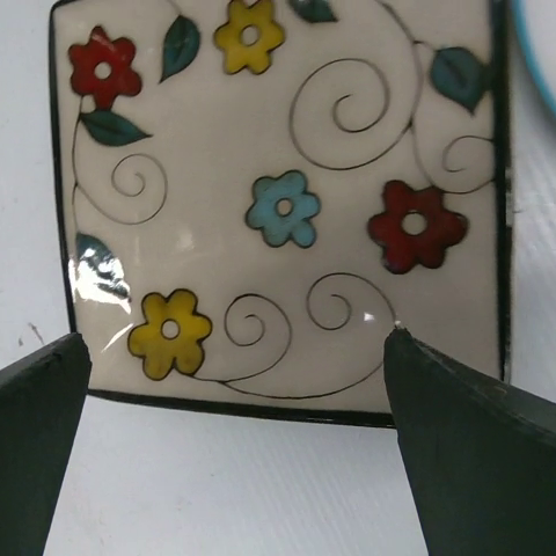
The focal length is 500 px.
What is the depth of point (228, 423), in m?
0.26
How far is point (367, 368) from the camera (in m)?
0.21
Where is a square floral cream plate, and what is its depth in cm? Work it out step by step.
Location: (280, 127)
Edge pixels: (59, 212), (503, 212)
Size in pixels = 503 - 59 = 444 px
Real size: about 21.0 cm
Depth = focal length * real size / size in pixels = 500 * 21.0 / 444 = 23.6 cm
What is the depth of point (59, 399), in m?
0.12
